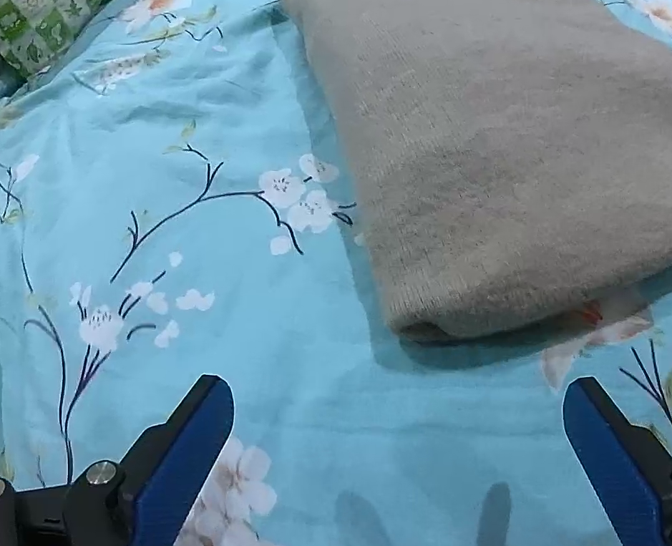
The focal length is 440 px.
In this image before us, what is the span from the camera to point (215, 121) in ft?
0.877

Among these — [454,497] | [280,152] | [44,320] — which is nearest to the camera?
[454,497]

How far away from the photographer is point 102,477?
2.92 inches

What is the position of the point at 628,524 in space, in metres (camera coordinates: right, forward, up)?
(0.054, 0.061, -0.050)

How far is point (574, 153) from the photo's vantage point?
0.162 m

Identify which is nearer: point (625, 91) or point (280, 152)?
point (625, 91)

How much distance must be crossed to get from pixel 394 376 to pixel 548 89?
0.484ft

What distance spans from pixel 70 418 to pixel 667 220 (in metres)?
0.267

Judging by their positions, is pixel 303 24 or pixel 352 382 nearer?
pixel 352 382

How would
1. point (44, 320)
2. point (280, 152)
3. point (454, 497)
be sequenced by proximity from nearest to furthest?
1. point (454, 497)
2. point (44, 320)
3. point (280, 152)

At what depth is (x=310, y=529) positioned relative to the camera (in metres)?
0.139

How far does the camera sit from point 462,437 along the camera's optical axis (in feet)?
0.494

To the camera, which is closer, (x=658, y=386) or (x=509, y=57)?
(x=658, y=386)

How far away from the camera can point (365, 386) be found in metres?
0.166

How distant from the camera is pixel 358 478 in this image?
148 millimetres

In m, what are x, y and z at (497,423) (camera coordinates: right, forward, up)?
(0.059, 0.151, -0.057)

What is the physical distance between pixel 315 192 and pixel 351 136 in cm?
3.5

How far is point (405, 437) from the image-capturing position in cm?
15.3

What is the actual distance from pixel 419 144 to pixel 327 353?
0.310 feet

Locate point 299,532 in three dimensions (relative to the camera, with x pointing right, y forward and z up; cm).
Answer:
(-1.6, 13.9, -9.2)

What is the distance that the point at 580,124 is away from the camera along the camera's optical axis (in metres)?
0.166

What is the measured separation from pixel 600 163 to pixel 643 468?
5.48 inches

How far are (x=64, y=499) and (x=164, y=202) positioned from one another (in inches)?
7.39
